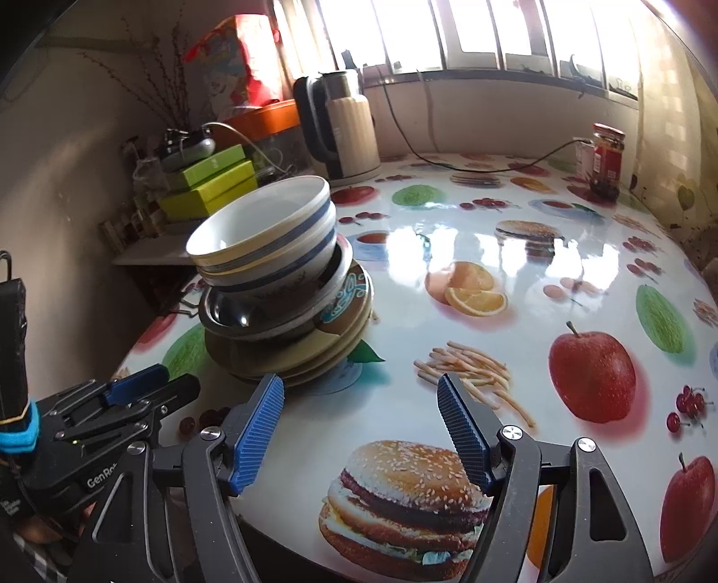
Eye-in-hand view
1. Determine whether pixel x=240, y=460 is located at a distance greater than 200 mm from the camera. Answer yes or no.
no
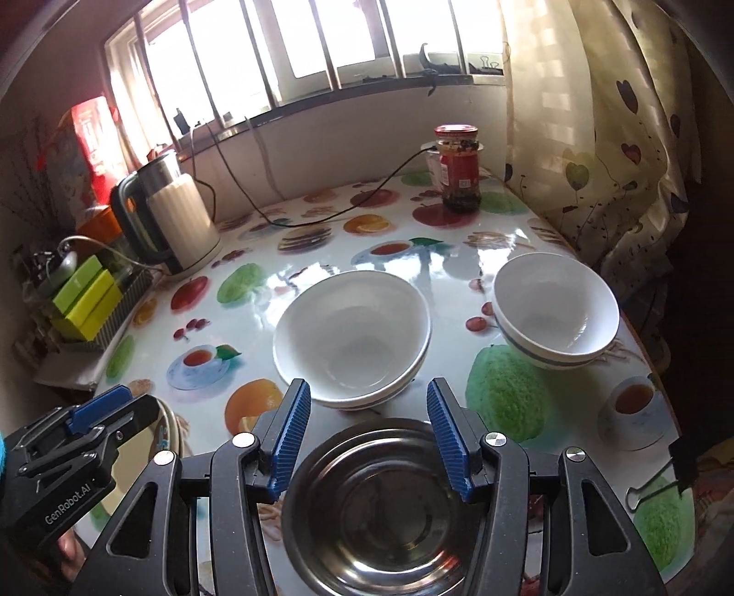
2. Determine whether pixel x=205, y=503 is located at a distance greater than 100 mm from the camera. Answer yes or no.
yes
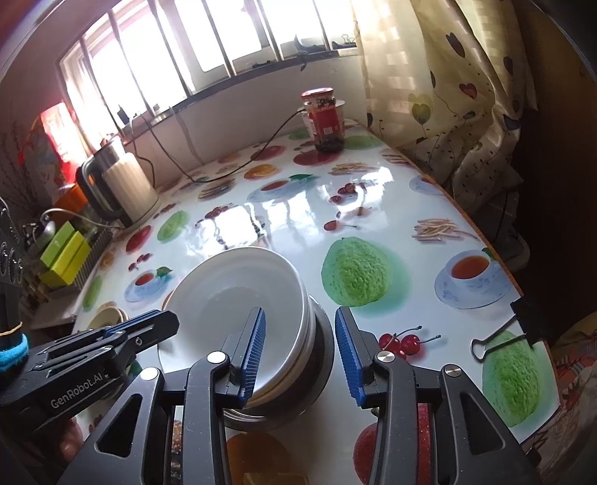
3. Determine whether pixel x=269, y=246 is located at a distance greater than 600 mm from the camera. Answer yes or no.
no
